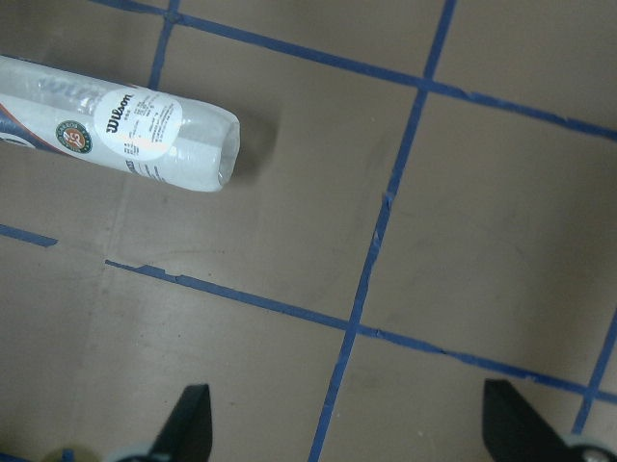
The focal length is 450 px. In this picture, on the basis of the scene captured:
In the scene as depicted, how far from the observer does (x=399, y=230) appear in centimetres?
41.7

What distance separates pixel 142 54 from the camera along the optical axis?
1.359ft

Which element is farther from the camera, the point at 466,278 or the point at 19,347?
the point at 19,347

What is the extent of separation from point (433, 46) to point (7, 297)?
478 millimetres

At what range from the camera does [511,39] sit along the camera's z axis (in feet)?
1.29

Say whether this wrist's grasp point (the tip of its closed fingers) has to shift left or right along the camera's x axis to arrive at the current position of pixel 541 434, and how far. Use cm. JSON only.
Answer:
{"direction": "right", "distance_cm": 4.6}

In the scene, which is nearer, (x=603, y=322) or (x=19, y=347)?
(x=603, y=322)

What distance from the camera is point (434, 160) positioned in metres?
0.41

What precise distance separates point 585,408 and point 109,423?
471 millimetres

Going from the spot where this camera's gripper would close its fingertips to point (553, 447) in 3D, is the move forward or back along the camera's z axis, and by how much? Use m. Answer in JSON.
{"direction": "back", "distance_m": 0.051}

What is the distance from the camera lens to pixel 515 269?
16.33 inches

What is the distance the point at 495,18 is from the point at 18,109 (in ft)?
1.34

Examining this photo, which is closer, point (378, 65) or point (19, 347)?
point (378, 65)

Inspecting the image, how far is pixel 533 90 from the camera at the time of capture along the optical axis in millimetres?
398

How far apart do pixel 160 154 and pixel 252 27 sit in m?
0.15

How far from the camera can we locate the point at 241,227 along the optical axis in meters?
0.42

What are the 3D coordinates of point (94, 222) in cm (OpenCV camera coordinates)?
(-21.3, -0.5, 43.2)

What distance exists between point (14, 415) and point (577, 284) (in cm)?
57.4

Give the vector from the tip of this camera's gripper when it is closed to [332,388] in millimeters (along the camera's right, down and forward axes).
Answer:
(7, 97, 276)

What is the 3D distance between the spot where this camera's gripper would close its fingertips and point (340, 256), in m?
0.27

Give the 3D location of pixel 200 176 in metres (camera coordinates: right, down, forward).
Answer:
(-0.092, -0.041, 0.359)

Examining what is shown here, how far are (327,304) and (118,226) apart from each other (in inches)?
8.50

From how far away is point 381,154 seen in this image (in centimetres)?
41.1

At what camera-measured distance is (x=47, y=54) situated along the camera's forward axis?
1.375ft

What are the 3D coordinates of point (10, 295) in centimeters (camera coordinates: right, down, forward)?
(-30.5, 6.8, 44.4)
